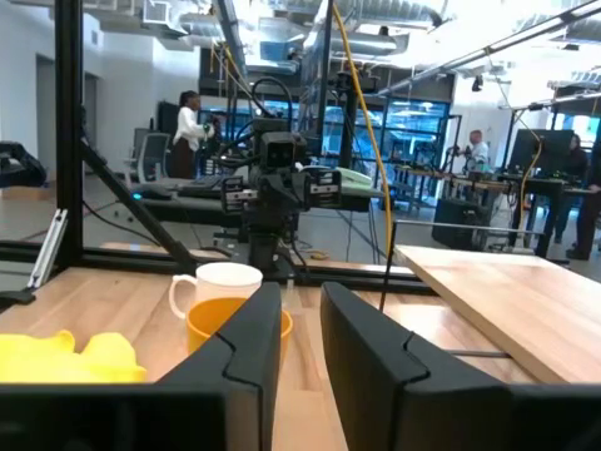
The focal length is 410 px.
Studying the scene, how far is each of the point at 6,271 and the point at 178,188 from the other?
59.7 centimetres

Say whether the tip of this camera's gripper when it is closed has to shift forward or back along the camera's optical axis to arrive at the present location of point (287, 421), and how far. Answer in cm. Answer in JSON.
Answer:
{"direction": "forward", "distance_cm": 28.9}

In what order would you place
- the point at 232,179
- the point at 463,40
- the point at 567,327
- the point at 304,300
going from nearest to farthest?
the point at 567,327 < the point at 232,179 < the point at 304,300 < the point at 463,40

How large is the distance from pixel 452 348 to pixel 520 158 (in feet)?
14.024

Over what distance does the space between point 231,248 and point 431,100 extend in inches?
203.94

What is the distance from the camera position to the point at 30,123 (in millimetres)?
4664

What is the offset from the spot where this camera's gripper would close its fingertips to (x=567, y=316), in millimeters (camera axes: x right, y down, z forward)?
(221, 57, 246)

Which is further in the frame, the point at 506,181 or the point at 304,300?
the point at 506,181

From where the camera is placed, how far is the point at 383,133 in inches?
213.99

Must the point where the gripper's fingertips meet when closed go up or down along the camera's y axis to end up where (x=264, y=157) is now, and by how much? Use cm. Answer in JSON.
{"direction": "up", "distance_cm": 12.1}

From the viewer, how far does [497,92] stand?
210.00 inches

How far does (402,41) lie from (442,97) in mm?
880

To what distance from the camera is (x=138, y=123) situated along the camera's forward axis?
521.2 cm

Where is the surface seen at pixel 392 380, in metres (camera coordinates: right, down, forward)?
(0.014, 0.023, 0.062)

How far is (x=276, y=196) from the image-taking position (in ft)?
1.878

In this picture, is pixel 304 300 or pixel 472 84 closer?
pixel 304 300

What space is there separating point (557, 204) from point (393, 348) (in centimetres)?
460.1

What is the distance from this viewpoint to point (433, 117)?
5451 mm

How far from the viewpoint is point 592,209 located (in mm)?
4198

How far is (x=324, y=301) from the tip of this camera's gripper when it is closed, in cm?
1.2

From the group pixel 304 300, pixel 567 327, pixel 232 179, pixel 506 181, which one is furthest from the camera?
pixel 506 181

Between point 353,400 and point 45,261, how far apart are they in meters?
0.707

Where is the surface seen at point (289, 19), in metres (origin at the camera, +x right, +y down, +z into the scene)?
(-0.138, -2.477, 4.885)

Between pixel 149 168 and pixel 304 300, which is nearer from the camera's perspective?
pixel 304 300

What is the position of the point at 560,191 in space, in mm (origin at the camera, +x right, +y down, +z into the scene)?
(2410, -321, 3975)

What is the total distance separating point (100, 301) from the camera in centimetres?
59.2

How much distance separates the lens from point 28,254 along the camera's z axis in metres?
0.704
